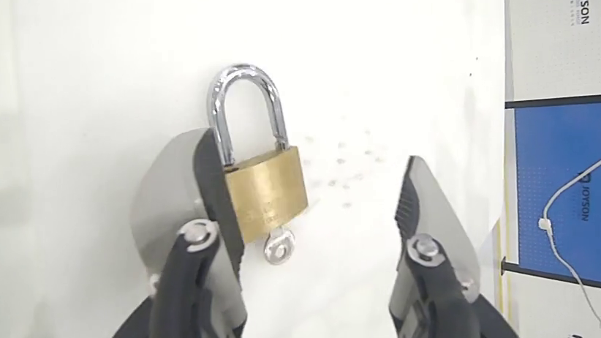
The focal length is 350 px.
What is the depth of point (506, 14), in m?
2.55
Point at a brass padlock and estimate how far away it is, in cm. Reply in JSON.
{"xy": [267, 186], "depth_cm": 14.8}
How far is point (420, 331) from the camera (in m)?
0.08
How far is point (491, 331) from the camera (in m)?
0.08
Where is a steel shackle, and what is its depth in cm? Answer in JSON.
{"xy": [232, 74], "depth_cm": 14.8}
